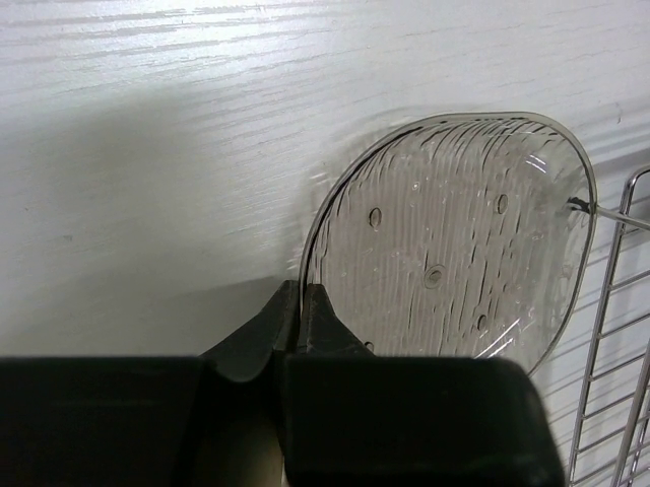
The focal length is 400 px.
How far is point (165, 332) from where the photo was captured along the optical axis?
14.3 centimetres

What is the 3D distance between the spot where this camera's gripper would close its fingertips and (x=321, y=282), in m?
0.01

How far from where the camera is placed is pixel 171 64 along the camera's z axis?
0.12m

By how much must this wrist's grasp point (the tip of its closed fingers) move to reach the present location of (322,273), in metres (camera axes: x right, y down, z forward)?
(0.007, -0.007, 0.007)

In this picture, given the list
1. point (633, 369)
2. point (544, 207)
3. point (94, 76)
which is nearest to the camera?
point (94, 76)

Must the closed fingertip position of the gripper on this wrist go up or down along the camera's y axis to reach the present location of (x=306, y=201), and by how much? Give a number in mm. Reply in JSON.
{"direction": "up", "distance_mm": 33}

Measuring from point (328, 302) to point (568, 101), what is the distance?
0.15 m

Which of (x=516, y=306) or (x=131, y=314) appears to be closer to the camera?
(x=131, y=314)

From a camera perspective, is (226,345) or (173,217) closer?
(226,345)

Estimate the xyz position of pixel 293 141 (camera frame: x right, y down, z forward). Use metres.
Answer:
(-0.008, -0.036, 0.137)

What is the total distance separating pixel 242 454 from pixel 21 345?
109 mm

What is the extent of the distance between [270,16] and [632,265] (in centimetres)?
25.4

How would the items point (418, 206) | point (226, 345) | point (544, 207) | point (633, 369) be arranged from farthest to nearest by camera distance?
point (633, 369), point (544, 207), point (418, 206), point (226, 345)

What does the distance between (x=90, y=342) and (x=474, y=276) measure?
16.2 centimetres

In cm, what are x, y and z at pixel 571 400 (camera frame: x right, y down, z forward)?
(17.5, 10.6, 27.2)

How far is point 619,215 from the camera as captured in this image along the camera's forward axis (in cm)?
19.6

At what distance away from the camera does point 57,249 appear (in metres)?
0.12

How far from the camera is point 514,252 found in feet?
0.64

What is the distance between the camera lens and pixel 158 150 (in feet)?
0.40

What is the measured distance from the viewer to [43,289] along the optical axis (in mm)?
123

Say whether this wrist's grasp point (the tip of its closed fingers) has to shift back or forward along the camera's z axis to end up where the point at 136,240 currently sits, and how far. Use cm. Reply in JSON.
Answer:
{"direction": "back", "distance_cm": 2.1}

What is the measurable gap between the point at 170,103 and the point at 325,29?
2.16 inches

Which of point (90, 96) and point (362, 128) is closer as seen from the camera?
point (90, 96)

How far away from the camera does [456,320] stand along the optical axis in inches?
7.59

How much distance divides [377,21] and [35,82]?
105 millimetres

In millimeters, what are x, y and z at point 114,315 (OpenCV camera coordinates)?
(-69, 23, 134)

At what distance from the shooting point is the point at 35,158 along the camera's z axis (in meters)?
0.11
